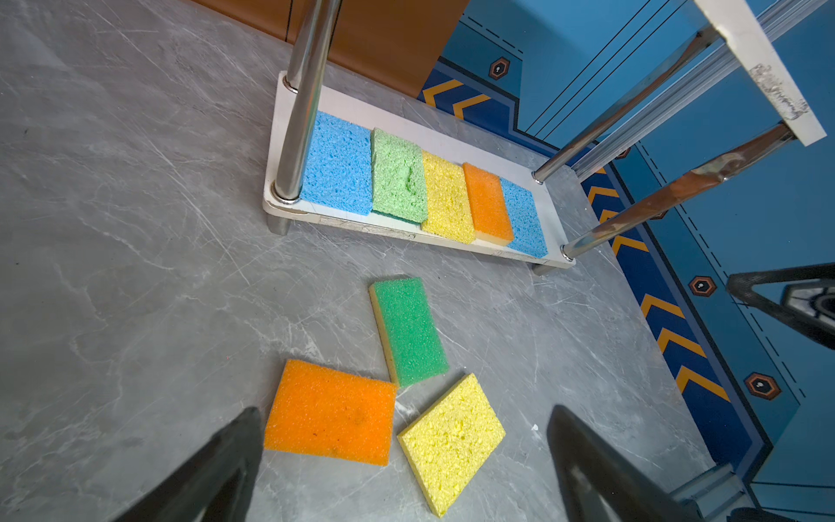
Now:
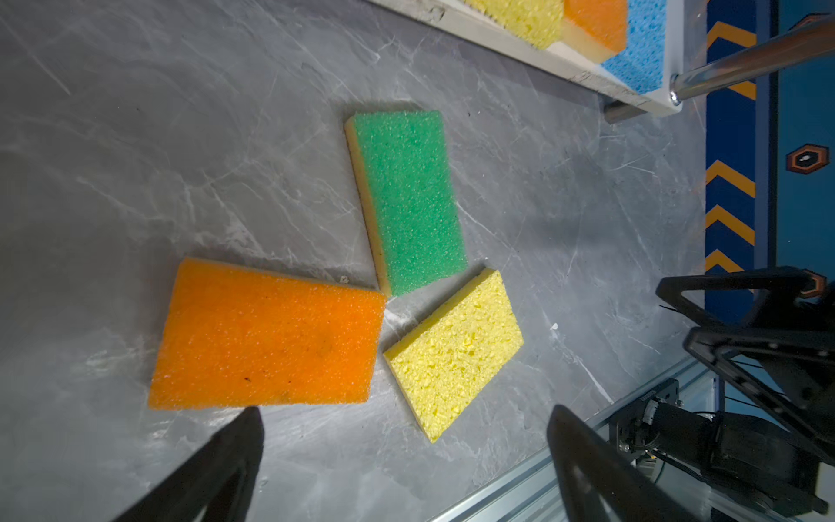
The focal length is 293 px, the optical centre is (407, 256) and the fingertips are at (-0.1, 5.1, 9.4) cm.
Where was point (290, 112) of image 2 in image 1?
[341, 284]
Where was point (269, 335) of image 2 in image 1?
[328, 406]
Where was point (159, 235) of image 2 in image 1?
[274, 349]
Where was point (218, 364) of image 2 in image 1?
[300, 422]
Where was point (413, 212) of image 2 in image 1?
[409, 333]
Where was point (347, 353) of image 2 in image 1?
[373, 424]
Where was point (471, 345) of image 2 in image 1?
[461, 431]
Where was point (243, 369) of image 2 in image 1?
[312, 427]
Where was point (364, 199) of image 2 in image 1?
[380, 327]
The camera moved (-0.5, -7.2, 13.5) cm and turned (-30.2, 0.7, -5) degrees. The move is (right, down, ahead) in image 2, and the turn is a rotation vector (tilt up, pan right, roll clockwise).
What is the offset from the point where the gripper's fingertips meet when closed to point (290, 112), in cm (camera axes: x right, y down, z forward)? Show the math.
Match in image 1: (341, 284)
Lens distortion: small
Corrected for the turn = (341, 284) rotated by (30.2, -0.7, 5) degrees = (335, 114)
Shift in x = 335 − 290 = 45 px
Pixels from centre = 335 − 407 = -72 px
Depth = (focal length × move right − pixels from centre × move ahead) ÷ shift = (293 × (-0.5) − (-72) × 13.5) ÷ 45 = (-146.5 − (-972)) ÷ 45 = 825.5 ÷ 45 = 18.3 cm
Right of the camera ≈ -7.3 cm
Down from the camera ≈ -8.4 cm
Offset = (right, down, depth) − fingertips = (-7.3, -8.4, 18.3) − (-0.1, 5.1, 9.4) = (-7.2, -13.5, 8.9) cm
Between the fingers? no
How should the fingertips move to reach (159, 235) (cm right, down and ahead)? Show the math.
Match in image 1: (274, 349)
Lens distortion: small
Corrected for the turn = (274, 349) rotated by (30.2, -0.7, 5) degrees = (271, 179)
Shift in x = 271 − 159 = 112 px
Pixels from centre = 271 − 407 = -136 px
Depth = (focal length × move right − pixels from centre × move ahead) ÷ shift = (293 × (-0.5) − (-136) × 13.5) ÷ 112 = (-146.5 − (-1836)) ÷ 112 = 1689.5 ÷ 112 = 15.1 cm
Right of the camera = (x − centre x) × depth ÷ focal length = (159 − 407) × 15.1 ÷ 293 = -12.8 cm
Down from the camera = (y − centre y) × depth ÷ focal length = (235 − 256) × 15.1 ÷ 293 = -1.1 cm
Offset = (right, down, depth) − fingertips = (-12.8, -1.1, 15.1) − (-0.1, 5.1, 9.4) = (-12.7, -6.2, 5.7) cm
Between the fingers? no
